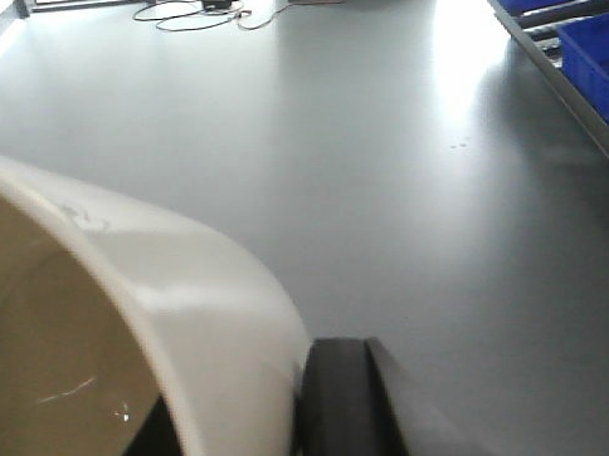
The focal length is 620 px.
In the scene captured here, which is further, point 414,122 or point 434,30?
point 434,30

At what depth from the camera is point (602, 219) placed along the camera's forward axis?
5.847 feet

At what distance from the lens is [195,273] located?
0.10 m

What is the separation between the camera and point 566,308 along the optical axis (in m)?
1.53

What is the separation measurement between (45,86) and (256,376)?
3173 millimetres

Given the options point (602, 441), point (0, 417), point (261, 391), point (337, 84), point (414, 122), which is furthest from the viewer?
point (337, 84)

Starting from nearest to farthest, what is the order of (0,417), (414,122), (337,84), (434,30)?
(0,417), (414,122), (337,84), (434,30)

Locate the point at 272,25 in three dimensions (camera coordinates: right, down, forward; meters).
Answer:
(-0.172, -1.080, 3.287)

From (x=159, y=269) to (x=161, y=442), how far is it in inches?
0.92

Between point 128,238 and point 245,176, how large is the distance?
2.06 metres

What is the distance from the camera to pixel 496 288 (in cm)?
160.5

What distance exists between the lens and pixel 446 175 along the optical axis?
2.03 metres

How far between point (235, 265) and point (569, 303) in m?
1.57

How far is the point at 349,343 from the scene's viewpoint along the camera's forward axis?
11.6cm

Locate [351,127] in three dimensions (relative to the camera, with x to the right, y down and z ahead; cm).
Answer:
(17.6, -38.0, 234.0)

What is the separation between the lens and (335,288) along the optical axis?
1.66 m

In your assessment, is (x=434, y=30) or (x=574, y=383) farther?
(x=434, y=30)

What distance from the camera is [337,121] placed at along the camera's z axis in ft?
7.83

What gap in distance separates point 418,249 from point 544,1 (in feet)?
4.39

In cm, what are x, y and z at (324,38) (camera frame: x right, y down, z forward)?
(9.5, -94.3, 306.9)

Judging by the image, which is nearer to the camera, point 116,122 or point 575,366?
point 575,366

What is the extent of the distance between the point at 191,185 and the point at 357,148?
600mm

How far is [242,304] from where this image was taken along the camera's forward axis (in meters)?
0.10
